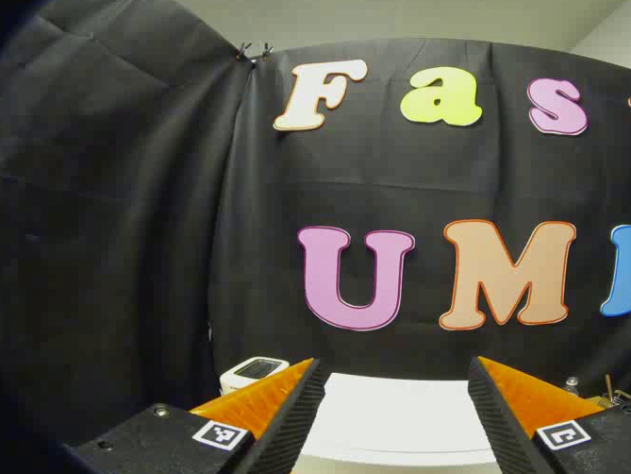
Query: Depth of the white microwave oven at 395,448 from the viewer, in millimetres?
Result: Approximately 294 mm.
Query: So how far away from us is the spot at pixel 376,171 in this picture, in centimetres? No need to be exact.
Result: I'd estimate 74 cm.
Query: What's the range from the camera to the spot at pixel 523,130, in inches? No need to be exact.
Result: About 24 in from the camera.
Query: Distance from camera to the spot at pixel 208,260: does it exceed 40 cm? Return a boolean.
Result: true
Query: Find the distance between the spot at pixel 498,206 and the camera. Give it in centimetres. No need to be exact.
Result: I'd estimate 62 cm.
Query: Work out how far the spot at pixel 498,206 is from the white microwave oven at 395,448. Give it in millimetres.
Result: I'd say 622 mm.
